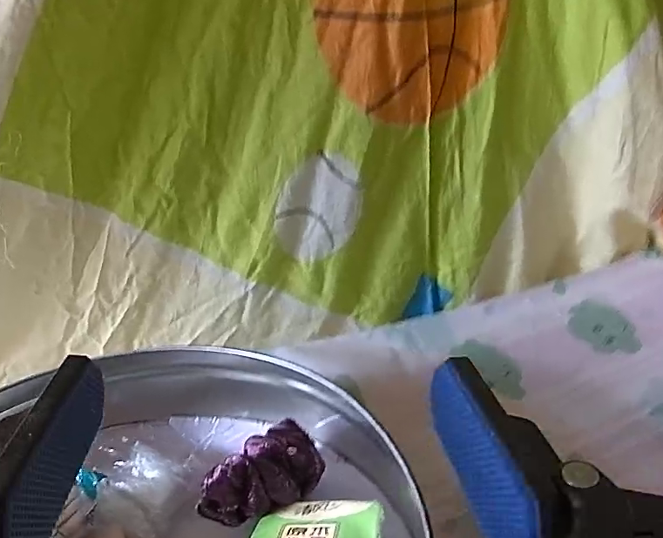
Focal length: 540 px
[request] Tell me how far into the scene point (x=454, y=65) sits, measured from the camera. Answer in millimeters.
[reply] about 319 millimeters
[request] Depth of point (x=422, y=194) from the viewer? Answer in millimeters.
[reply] about 352 millimeters
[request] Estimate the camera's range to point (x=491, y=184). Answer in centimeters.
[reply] about 35.5 centimeters
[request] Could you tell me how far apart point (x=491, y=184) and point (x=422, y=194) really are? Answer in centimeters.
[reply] about 5.1 centimeters
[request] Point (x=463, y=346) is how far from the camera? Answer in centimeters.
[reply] about 34.6 centimeters
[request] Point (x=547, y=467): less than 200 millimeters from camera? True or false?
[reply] true
